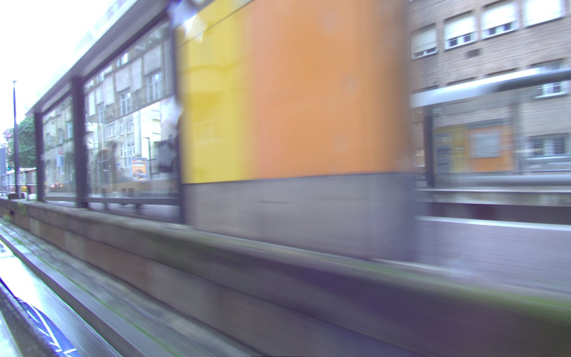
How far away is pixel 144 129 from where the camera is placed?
42625mm

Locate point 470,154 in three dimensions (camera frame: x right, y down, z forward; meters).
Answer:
(0.91, -0.11, 1.43)

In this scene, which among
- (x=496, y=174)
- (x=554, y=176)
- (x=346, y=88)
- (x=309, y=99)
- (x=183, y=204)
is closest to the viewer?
(x=554, y=176)

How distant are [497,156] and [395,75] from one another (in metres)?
0.63

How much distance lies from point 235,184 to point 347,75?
1.14 metres

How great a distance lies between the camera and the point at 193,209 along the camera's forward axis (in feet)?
17.0

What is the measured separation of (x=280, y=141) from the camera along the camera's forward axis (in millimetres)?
2159

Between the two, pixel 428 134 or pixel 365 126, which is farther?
pixel 365 126

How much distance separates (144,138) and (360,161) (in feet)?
151

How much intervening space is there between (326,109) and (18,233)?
1045 centimetres

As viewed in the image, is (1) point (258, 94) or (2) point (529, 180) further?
(1) point (258, 94)

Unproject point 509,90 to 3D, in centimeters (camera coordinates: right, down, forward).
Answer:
(99, -36, 129)

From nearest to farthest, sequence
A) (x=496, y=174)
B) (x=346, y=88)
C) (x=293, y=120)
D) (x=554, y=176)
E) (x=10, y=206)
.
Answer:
1. (x=554, y=176)
2. (x=496, y=174)
3. (x=346, y=88)
4. (x=293, y=120)
5. (x=10, y=206)

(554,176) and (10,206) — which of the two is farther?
(10,206)

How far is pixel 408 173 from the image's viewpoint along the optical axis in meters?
1.60

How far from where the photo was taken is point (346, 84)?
1.62m

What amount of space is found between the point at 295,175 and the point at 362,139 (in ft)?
2.10

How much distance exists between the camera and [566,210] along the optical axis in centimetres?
120

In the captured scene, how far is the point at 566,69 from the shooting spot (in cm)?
120

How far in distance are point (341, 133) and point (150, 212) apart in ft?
13.4

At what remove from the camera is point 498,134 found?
134 centimetres

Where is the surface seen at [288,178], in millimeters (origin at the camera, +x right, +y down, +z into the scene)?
(55, 3, 2093)

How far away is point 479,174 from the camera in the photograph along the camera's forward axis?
4.57 ft
